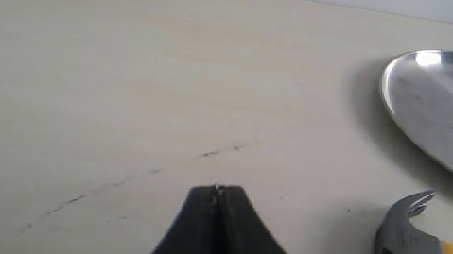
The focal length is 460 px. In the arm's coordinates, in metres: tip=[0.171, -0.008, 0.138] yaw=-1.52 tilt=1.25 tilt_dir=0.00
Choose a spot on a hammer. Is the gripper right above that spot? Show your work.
Hammer: pixel (408, 251)
Where the gripper would land: below the picture
Gap right in the picture ≈ 0.144 m
Gap up in the picture ≈ 0.095 m
Picture right, in the arm's axes = (cos(yaw), sin(yaw)) = (cos(-1.52), sin(-1.52)) = (0.051, -0.999)
Picture up, in the arm's axes = (-sin(yaw), cos(yaw)) = (0.999, 0.051)
Move = gap right * picture right + gap up * picture up = 0.144 * (0.051, -0.999) + 0.095 * (0.999, 0.051) = (0.102, -0.139) m
New position = tip + move = (0.171, -0.008) + (0.102, -0.139) = (0.273, -0.147) m
Distance to move = sqrt(0.102^2 + (-0.139)^2) = 0.172 m
Lined up (within 0.02 m)? 0.172 >= 0.02, so no
